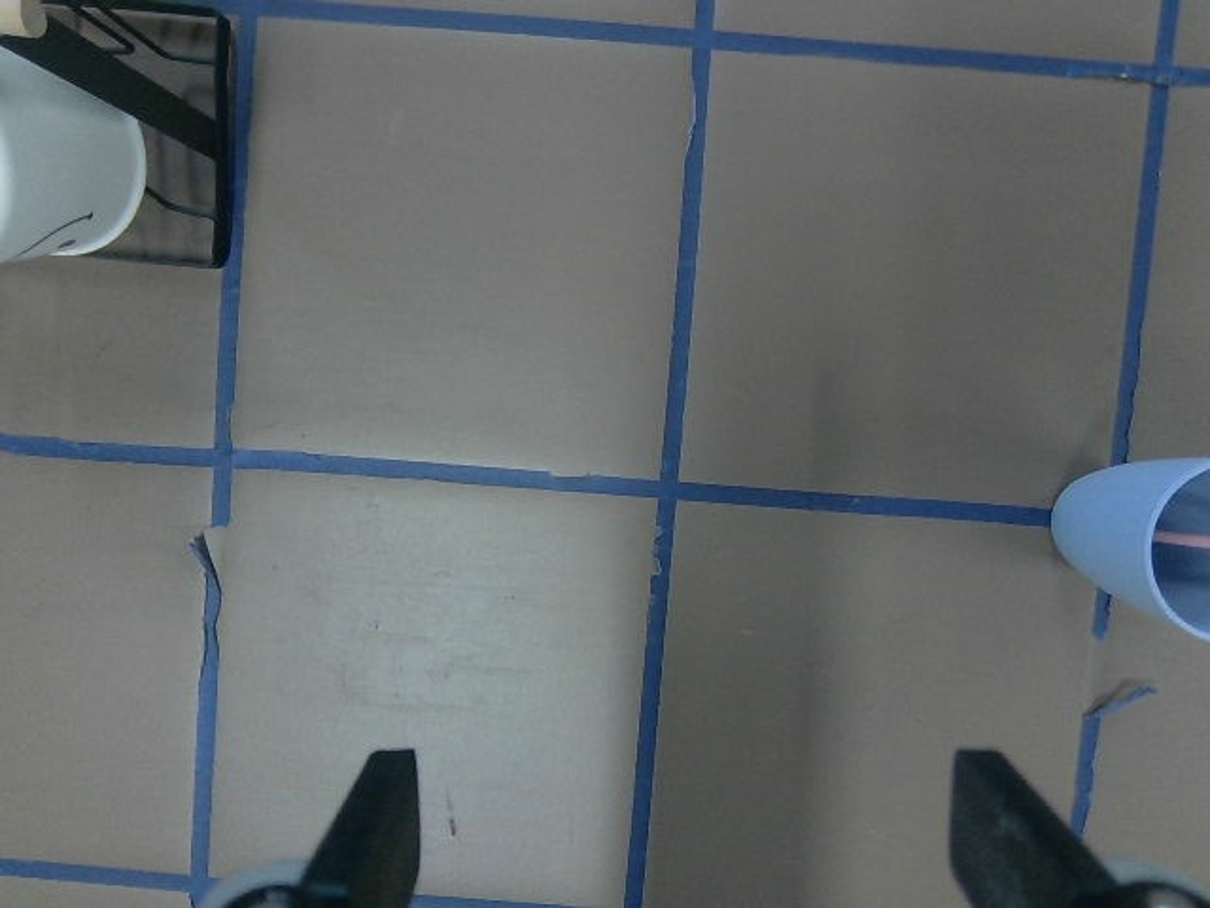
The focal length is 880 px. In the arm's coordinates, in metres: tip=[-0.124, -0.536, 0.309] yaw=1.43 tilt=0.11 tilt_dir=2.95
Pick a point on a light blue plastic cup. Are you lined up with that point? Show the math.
Light blue plastic cup: at (1110, 511)
Where the gripper would land: (635, 563)
Error right in the picture ~ 0.219 m
Error up in the picture ~ 0.028 m
Picture right, in the arm's axes = (cos(yaw), sin(yaw)) = (cos(1.43), sin(1.43)) = (0.140, 0.990)
Picture up, in the arm's axes = (-sin(yaw), cos(yaw)) = (-0.990, 0.140)
Move = error right * picture right + error up * picture up = 0.219 * (0.140, 0.990) + 0.028 * (-0.990, 0.140) = (0.003, 0.221) m
New position = tip + move = (-0.124, -0.536) + (0.003, 0.221) = (-0.121, -0.315) m
Distance to move = sqrt(0.003**2 + 0.221**2) = 0.221 m
Lined up (within 0.02 m)? 0.221 >= 0.02, so no
